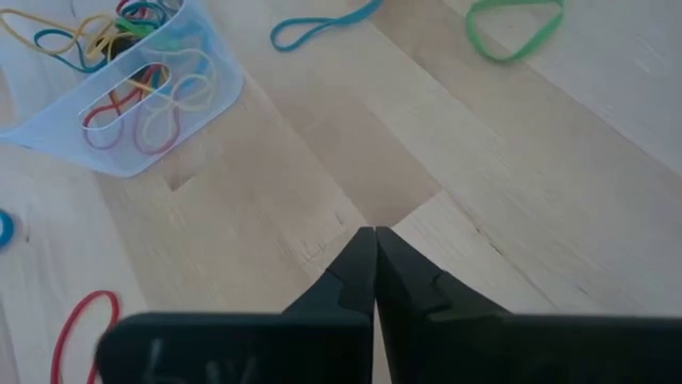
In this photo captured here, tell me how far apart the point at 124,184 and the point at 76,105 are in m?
0.082

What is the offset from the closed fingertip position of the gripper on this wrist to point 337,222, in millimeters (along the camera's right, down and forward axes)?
(-13, 0, 100)

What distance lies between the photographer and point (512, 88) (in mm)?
214

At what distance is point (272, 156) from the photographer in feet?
0.769

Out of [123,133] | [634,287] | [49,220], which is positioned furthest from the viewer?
[49,220]

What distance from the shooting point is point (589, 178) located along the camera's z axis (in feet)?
0.612

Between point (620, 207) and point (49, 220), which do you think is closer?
point (620, 207)

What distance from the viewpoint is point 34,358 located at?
0.722ft

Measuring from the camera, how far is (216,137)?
0.250 meters

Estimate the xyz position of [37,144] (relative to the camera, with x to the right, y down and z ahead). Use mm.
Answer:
(-167, -26, 190)

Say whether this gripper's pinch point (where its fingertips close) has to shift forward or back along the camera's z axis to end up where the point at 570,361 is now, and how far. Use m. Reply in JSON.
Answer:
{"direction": "back", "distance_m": 0.074}

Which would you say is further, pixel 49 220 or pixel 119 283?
pixel 49 220

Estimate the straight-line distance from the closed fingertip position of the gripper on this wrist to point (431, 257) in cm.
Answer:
9.2

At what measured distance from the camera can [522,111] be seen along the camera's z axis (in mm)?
208

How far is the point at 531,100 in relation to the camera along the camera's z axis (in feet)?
0.685

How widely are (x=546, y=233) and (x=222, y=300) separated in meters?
0.186

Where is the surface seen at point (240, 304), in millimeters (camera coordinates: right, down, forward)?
(-59, 66, 204)

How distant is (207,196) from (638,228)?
0.815 feet

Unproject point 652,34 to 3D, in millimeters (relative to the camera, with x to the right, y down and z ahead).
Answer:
(187, -94, 207)

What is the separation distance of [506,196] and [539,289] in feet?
0.167

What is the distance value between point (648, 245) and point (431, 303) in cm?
17.4

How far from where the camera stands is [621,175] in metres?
0.184

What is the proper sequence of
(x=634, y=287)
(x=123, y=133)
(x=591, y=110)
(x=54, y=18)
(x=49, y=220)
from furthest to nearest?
(x=54, y=18), (x=49, y=220), (x=123, y=133), (x=591, y=110), (x=634, y=287)

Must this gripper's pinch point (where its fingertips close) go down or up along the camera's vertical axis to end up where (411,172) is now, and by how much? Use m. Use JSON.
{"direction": "up", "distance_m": 0.030}

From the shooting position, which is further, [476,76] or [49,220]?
[49,220]

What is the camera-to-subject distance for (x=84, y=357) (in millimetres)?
213

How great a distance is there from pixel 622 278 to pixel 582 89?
11.0 cm
